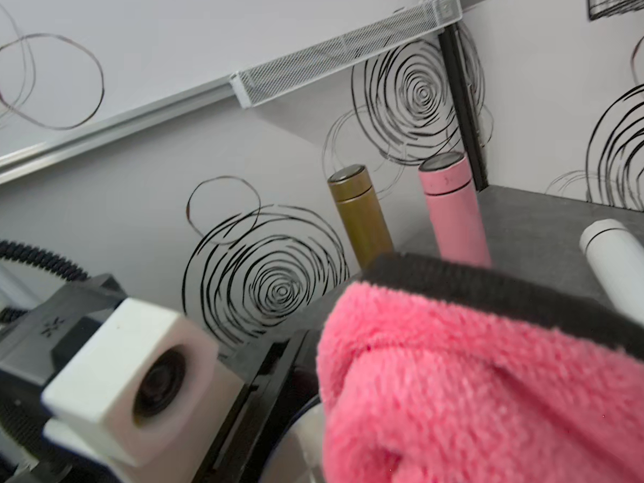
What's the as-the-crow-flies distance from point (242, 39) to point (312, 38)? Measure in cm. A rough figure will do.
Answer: 13 cm.
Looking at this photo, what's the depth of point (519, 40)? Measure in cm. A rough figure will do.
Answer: 62 cm.
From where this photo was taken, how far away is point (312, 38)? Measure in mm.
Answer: 673 mm.
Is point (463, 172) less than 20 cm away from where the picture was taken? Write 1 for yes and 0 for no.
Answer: 0
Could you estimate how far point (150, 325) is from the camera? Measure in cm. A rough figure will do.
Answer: 11 cm.
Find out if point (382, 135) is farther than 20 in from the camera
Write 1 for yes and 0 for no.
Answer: 1
